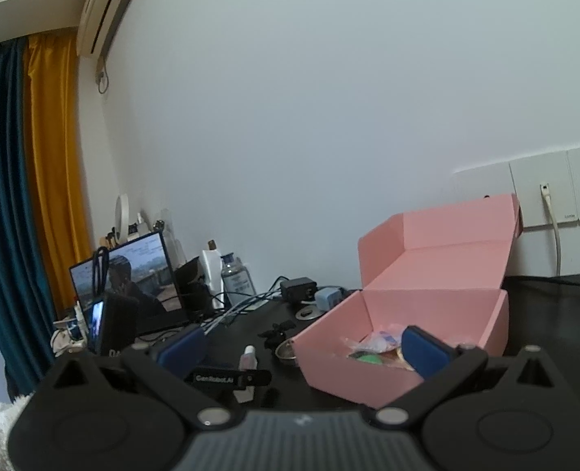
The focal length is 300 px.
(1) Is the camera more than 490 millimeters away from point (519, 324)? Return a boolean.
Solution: false
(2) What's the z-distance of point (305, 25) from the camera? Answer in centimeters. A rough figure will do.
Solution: 46 centimeters
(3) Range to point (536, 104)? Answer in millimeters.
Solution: 259 millimeters
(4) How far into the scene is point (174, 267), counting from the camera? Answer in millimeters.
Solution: 1082 millimeters
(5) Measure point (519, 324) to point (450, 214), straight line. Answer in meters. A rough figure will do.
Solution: 0.18 meters
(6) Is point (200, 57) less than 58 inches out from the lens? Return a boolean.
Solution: true
